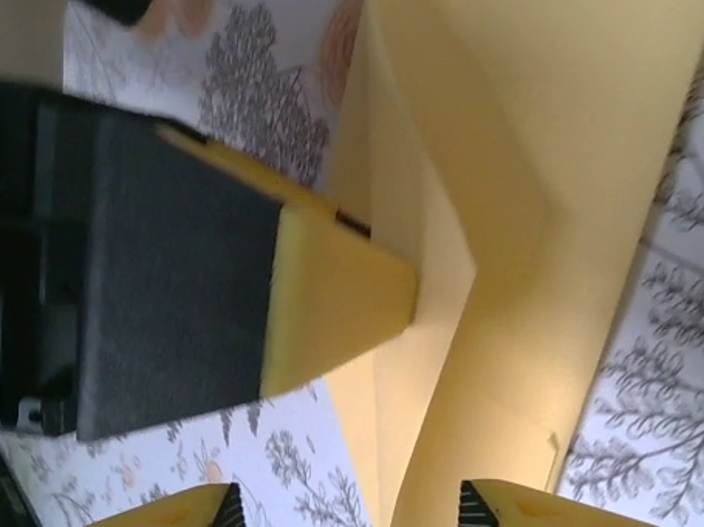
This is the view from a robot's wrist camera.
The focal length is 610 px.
Question: Say the depth of the surface at (454, 88). Tell me briefly.
Answer: The surface at (454, 88) sits about 145 mm away.

Question: Has the surface at (14, 220) got more than 300 mm of space between it and the camera? Write 1 for yes and 0 for no.
Answer: 0

Question: The surface at (112, 192) and the surface at (243, 346): distance? Tell me briefly.
Answer: Close to 35 mm.

